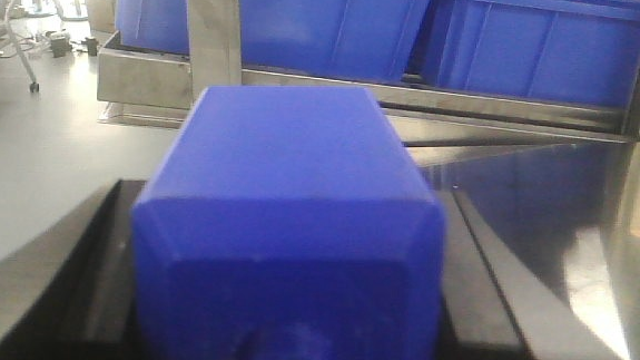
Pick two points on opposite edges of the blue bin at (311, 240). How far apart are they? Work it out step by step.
Real span: about 4.2 cm
Opposite edges: (133, 239), (442, 242)
Apparent span = sqrt((442 - 133)^2 + (242 - 239)^2) = 309 px
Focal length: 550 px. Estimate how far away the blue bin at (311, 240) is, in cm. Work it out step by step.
Distance = focal length * real span / apparent span = 550 * 4.2 / 309 = 7.5 cm
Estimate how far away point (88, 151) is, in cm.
225.0
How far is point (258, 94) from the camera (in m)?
0.13
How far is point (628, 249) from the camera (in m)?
0.54
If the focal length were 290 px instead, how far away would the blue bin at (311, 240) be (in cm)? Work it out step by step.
Distance = focal length * real span / apparent span = 290 * 4.2 / 309 = 3.9 cm
